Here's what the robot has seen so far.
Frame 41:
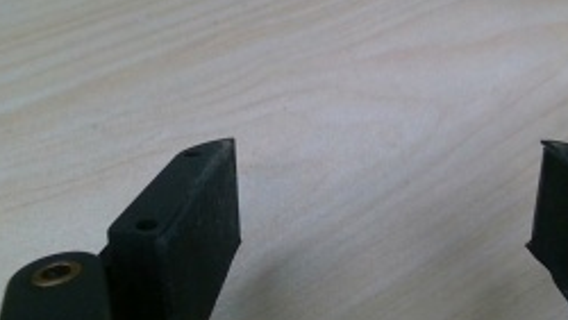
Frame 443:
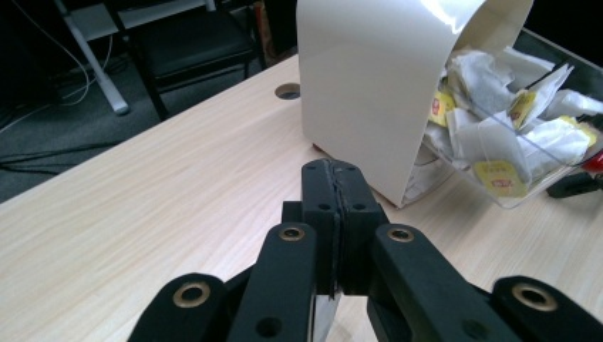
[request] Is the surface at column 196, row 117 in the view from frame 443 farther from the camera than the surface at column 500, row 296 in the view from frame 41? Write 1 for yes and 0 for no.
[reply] 1
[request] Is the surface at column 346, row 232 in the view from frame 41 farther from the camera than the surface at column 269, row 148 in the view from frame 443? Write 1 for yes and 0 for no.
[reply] 0
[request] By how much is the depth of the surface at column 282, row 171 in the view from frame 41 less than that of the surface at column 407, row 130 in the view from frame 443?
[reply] 12.9 cm.
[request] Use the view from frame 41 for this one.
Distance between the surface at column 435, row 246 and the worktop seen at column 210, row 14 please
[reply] 9.9 cm.
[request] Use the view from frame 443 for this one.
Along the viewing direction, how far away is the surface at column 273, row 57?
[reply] 162.6 cm.
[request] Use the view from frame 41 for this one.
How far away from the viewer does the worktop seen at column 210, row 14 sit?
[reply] 15.8 cm.
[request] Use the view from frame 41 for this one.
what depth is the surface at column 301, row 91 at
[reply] 14.0 cm.
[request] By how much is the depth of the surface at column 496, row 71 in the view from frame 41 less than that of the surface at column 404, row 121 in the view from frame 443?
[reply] 11.8 cm.
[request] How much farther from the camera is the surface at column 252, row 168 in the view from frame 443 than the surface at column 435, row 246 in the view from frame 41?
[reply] 28.1 cm.
